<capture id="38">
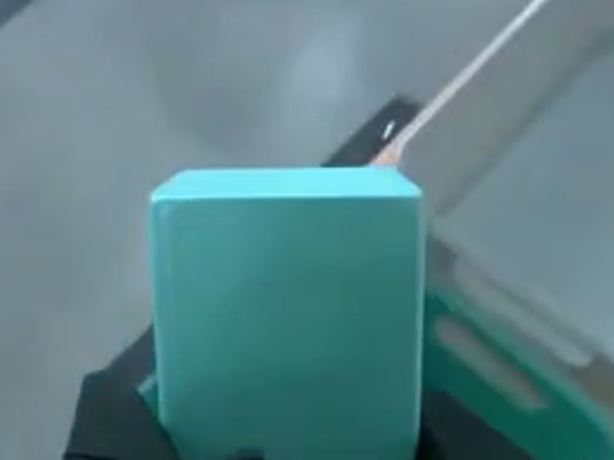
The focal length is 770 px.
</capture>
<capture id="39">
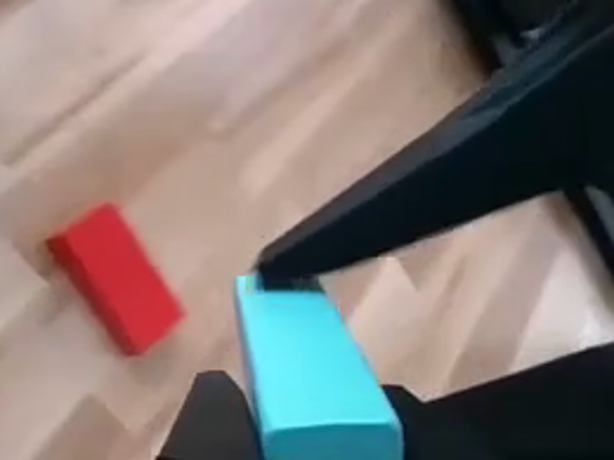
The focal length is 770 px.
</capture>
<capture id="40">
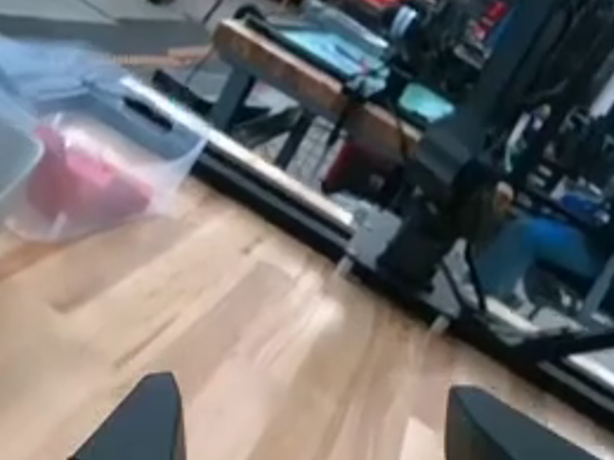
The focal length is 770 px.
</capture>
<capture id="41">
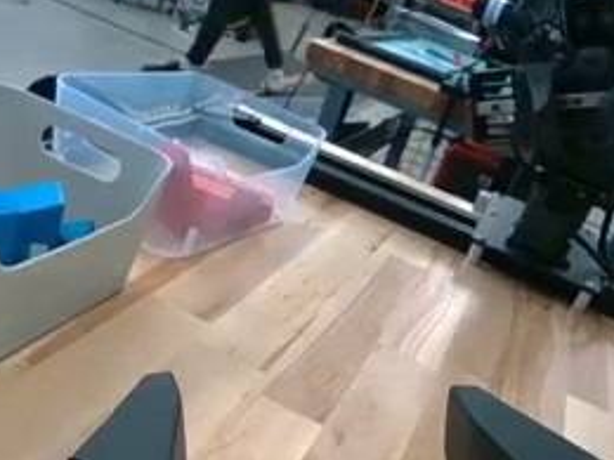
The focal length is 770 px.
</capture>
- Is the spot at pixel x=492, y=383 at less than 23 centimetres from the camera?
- no
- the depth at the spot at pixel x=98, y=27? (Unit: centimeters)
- 467.9 centimetres
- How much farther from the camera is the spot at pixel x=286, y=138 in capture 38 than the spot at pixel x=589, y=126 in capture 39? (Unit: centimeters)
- 138.4 centimetres
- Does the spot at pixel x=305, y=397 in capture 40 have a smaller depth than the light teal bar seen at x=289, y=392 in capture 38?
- no
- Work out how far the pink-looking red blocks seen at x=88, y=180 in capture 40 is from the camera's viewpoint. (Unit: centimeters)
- 50.9 centimetres
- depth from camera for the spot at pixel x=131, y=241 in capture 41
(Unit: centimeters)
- 43.0 centimetres
